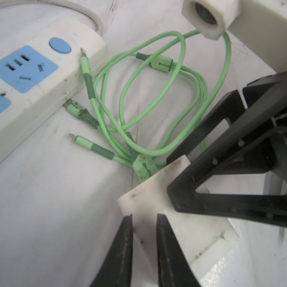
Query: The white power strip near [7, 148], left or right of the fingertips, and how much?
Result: 9.5 centimetres to the left, roughly.
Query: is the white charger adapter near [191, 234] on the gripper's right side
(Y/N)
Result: Y
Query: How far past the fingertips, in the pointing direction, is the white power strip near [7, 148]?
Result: Estimated 3.9 centimetres.
